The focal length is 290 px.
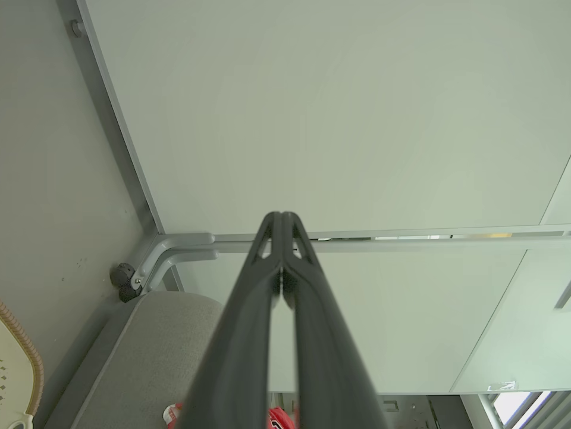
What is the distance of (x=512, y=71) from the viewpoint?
0.506 meters

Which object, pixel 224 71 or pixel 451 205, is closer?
pixel 224 71

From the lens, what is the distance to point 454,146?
577mm

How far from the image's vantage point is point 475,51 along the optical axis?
49.2 centimetres

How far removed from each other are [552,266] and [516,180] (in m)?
0.310

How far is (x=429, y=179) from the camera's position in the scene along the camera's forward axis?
61.5 centimetres

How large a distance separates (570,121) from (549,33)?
0.576ft

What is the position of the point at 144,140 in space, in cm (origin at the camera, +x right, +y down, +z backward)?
(-28.8, -15.1, -58.5)

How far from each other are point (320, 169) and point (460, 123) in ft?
0.892

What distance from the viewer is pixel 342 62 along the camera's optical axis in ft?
1.657

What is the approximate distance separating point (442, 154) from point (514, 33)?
21.7cm

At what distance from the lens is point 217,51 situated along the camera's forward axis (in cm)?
49.8

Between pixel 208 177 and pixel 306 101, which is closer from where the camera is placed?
pixel 306 101

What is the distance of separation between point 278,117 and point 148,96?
0.246 meters

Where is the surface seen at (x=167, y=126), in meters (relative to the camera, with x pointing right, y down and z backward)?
(-0.233, -0.174, -0.568)

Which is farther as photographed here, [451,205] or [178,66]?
[451,205]

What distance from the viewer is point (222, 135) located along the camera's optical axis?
571 millimetres

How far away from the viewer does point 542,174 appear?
1.980 ft

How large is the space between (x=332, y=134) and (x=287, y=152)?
9.2cm

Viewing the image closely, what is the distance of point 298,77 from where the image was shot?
1.696 ft

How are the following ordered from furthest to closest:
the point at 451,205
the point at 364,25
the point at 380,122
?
the point at 451,205
the point at 380,122
the point at 364,25

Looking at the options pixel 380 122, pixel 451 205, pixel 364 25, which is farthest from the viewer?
pixel 451 205

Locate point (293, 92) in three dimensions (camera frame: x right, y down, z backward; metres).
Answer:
(0.014, -0.219, -0.529)
